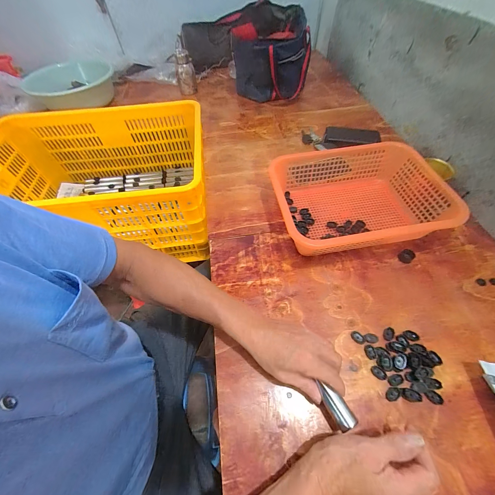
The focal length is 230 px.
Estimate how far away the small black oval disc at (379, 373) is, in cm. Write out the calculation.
Endpoints: (371, 366), (386, 379)
Real size ≈ 3.0 cm
Apparent size = √((386 − 371)² + (379 − 366)²) = 20 px
Distance from the camera = focal length × real size ÷ apparent size = 230 × 3.0 ÷ 20 = 34.5 cm
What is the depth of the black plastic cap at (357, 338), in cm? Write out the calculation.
Endpoints: (351, 332), (364, 343)
Real size ≈ 2.9 cm
Apparent size = √((364 − 351)² + (343 − 332)²) = 17 px
Distance from the camera = focal length × real size ÷ apparent size = 230 × 2.9 ÷ 17 = 39.2 cm
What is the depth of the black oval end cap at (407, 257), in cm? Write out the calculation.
Endpoints: (397, 256), (415, 256)
Real size ≈ 3.7 cm
Apparent size = 415 − 397 = 18 px
Distance from the camera = focal length × real size ÷ apparent size = 230 × 3.7 ÷ 18 = 47.3 cm
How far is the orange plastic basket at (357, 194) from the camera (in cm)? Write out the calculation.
Endpoints: (285, 227), (463, 200)
Real size ≈ 39.0 cm
Apparent size = √((463 − 285)² + (227 − 200)²) = 180 px
Distance from the camera = focal length × real size ÷ apparent size = 230 × 39.0 ÷ 180 = 49.8 cm
